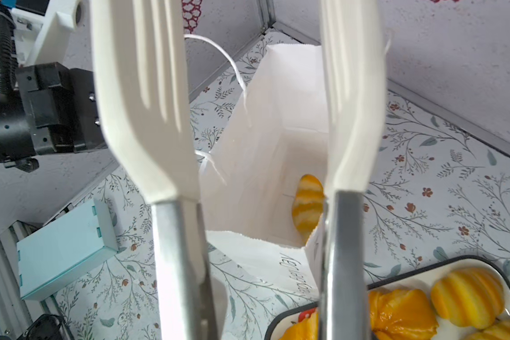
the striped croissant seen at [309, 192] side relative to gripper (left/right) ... right
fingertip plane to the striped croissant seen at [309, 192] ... 36.9 cm
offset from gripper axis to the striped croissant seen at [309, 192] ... right by 7.4 cm, down by 20.5 cm
